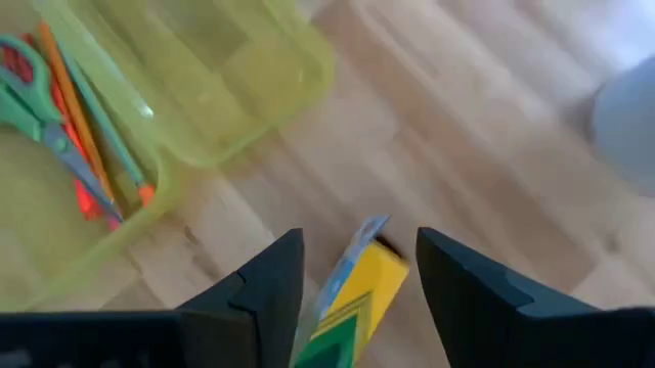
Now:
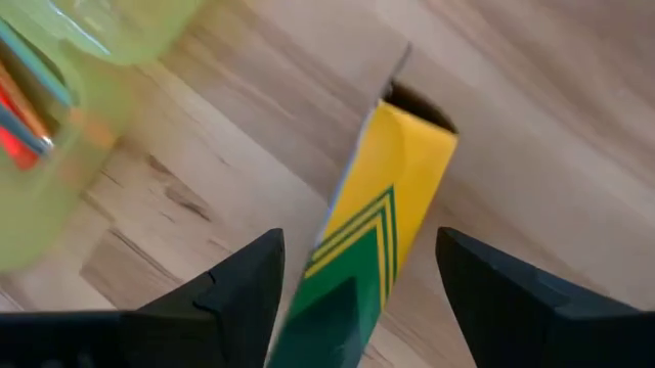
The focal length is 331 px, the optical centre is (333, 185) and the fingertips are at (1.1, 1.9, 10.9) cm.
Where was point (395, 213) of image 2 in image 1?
[369, 307]
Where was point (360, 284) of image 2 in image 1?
[342, 349]
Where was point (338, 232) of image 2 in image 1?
[334, 313]
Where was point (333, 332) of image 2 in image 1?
out of view
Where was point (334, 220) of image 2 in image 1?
[333, 305]
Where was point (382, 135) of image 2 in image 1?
[369, 260]
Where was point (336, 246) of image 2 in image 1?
[332, 322]
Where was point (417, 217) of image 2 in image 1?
[382, 311]
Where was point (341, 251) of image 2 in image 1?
[334, 326]
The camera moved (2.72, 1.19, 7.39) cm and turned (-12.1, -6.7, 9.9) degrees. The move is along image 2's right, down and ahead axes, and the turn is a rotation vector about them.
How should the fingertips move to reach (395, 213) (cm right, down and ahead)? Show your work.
Match in image 1: (369, 307)
Lens distortion: small
With the camera's turn undone = (369, 307) rotated by (12.1, 6.7, -9.9) degrees = (420, 223)
Parallax in x = 420 − 395 = 25 px
Pixels from centre = 420 − 333 = 87 px
Depth = (focal length × move right − pixels from centre × move ahead) ÷ parallax = (331 × 2.72 − 87 × 7.39) ÷ 25 = (900.32 − 642.93) ÷ 25 = 257.39 ÷ 25 = 10.3 cm
Right of the camera = (x − centre x) × depth ÷ focal length = (395 − 333) × 10.3 ÷ 331 = 1.9 cm
Down from the camera = (y − centre y) × depth ÷ focal length = (213 − 185) × 10.3 ÷ 331 = 0.9 cm
From the fingertips = (right, down, depth) − fingertips = (1.9, 0.9, 10.3) − (1.1, 1.9, 10.9) = (0.8, -1.0, -0.6) cm
If I closed now, would that point be between the fingertips? maybe
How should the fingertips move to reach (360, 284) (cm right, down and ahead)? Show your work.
Match in image 1: (342, 349)
Lens distortion: small
With the camera's turn undone = (342, 349) rotated by (12.1, 6.7, -9.9) degrees = (400, 264)
Parallax in x = 400 − 360 = 40 px
Pixels from centre = 400 − 333 = 67 px
Depth = (focal length × move right − pixels from centre × move ahead) ÷ parallax = (331 × 2.72 − 67 × 7.39) ÷ 40 = (900.32 − 495.13) ÷ 40 = 405.19 ÷ 40 = 10.1 cm
Right of the camera = (x − centre x) × depth ÷ focal length = (360 − 333) × 10.1 ÷ 331 = 0.8 cm
Down from the camera = (y − centre y) × depth ÷ focal length = (284 − 185) × 10.1 ÷ 331 = 3.0 cm
From the fingertips = (right, down, depth) − fingertips = (0.8, 3.0, 10.1) − (1.1, 1.9, 10.9) = (-0.3, 1.1, -0.8) cm
If I closed now, would that point be between the fingertips? yes
